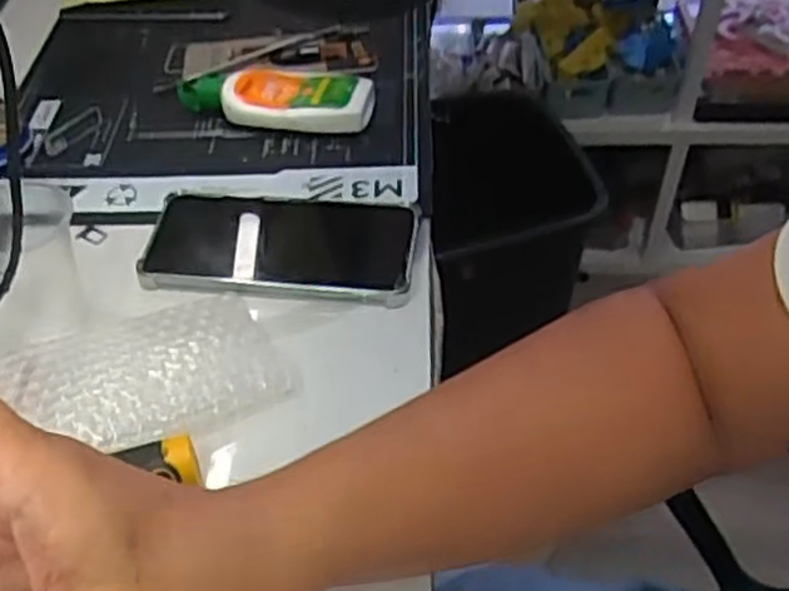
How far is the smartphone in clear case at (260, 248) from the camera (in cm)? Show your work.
Edge pixels: (148, 240), (414, 257)
Real size ≈ 16.9 cm
Size in pixels = √((414 - 148)² + (257 - 240)²) = 267 px
Focal length ≈ 870 px
Depth = focal length · real size / size in pixels = 870 · 16.9 / 267 = 55.1 cm
